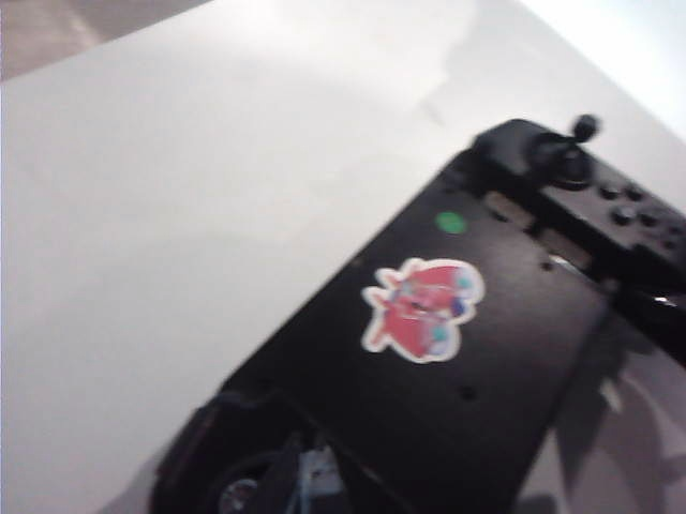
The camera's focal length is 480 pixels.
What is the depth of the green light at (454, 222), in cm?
19.9
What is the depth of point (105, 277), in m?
0.165
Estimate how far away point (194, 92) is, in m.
0.215
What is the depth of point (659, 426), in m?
0.216
